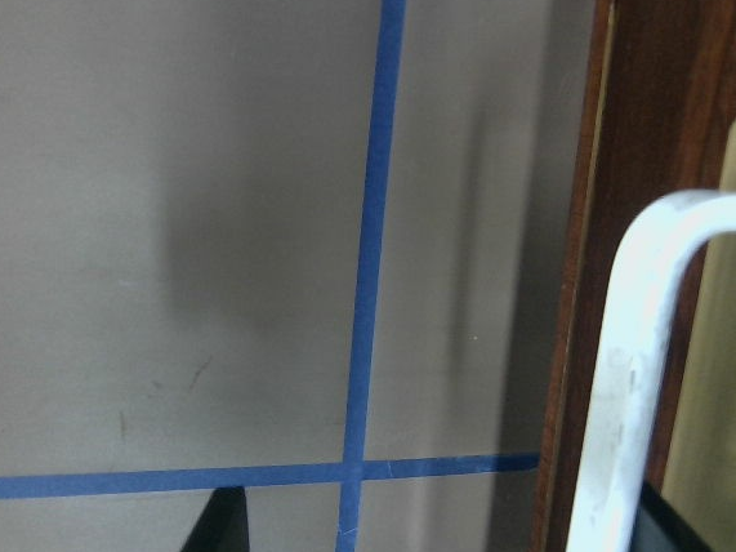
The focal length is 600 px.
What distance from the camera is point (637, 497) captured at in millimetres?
132

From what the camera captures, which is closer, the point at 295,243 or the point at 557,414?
the point at 295,243

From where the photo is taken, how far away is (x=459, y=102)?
10.18 inches

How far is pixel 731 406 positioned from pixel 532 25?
0.576 feet

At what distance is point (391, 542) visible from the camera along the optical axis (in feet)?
0.98

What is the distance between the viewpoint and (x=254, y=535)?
0.28m

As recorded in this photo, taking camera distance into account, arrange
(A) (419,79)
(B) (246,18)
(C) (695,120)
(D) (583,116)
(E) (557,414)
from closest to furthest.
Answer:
(C) (695,120) < (B) (246,18) < (A) (419,79) < (D) (583,116) < (E) (557,414)

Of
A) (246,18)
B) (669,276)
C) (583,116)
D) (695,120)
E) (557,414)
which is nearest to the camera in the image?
(669,276)

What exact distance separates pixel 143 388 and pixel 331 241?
10.0 cm

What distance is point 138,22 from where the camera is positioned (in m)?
0.22

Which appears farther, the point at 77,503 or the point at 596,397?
the point at 77,503

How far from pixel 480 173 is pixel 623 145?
6.0 cm

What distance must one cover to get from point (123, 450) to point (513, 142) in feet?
0.71

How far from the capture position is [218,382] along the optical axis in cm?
25.9

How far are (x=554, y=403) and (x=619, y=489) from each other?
16.8cm

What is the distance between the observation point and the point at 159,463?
26.0cm

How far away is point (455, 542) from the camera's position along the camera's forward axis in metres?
0.31

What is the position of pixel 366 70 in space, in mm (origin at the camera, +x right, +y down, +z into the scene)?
(0, -84, 246)

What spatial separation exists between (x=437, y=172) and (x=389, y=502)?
161 millimetres

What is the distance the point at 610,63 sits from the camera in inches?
10.10

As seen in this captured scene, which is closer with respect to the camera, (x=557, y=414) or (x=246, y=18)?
(x=246, y=18)

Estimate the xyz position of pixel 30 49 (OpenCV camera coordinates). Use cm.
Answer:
(-12.0, -8.1, 21.5)

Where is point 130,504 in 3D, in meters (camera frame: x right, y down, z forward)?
(-0.103, 0.100, 0.260)
